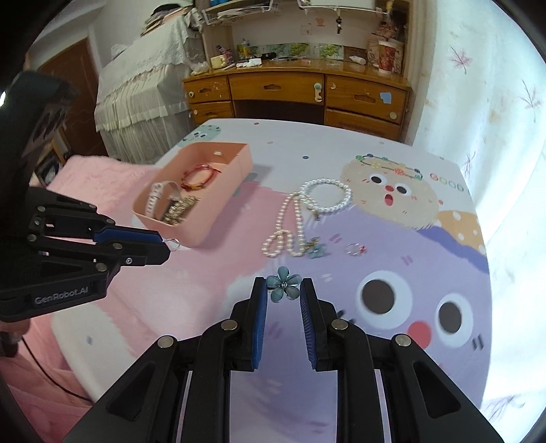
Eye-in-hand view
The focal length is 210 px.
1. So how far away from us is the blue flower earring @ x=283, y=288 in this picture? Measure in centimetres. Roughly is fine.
It's 13 centimetres away.
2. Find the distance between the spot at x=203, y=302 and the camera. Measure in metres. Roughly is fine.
About 0.22 metres from the camera.
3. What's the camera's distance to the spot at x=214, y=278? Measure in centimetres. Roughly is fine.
Roughly 23 centimetres from the viewpoint.
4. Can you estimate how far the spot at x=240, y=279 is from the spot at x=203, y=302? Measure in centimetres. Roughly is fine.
Around 5 centimetres.
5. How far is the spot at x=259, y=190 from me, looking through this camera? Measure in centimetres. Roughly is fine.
Roughly 31 centimetres.
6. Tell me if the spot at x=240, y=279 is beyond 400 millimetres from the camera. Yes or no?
No.
